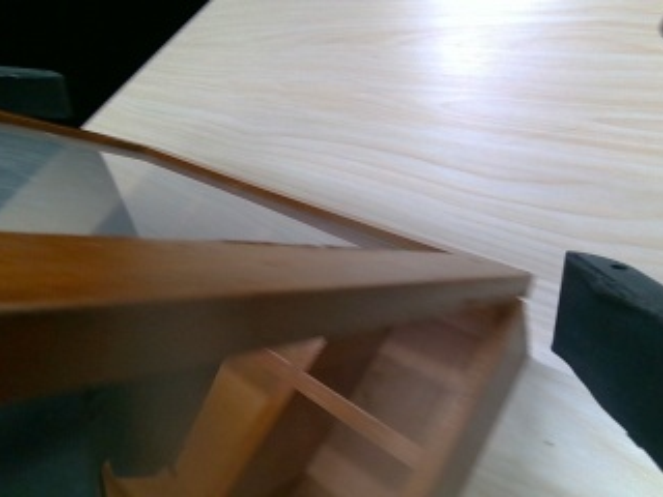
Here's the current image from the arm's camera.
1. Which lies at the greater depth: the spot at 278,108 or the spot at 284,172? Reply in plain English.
My answer is the spot at 278,108.
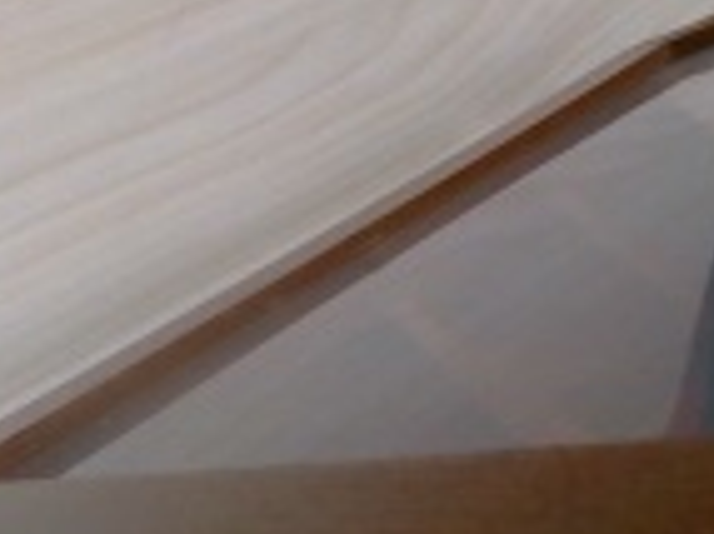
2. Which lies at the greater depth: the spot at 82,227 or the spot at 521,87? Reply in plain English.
My answer is the spot at 521,87.
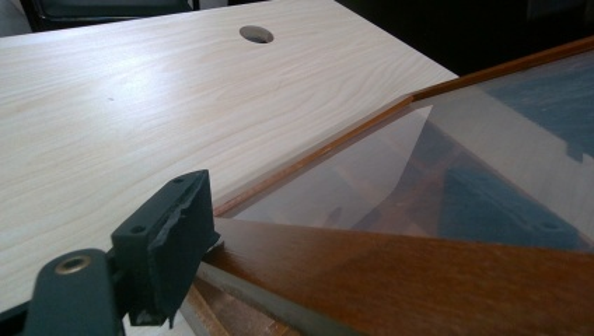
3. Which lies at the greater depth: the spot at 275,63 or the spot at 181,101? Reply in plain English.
My answer is the spot at 275,63.
